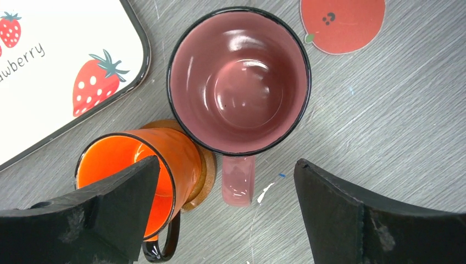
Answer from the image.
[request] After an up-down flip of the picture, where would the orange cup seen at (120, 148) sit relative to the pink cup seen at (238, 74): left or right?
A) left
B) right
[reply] A)
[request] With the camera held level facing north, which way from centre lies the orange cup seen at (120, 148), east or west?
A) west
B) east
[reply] A)
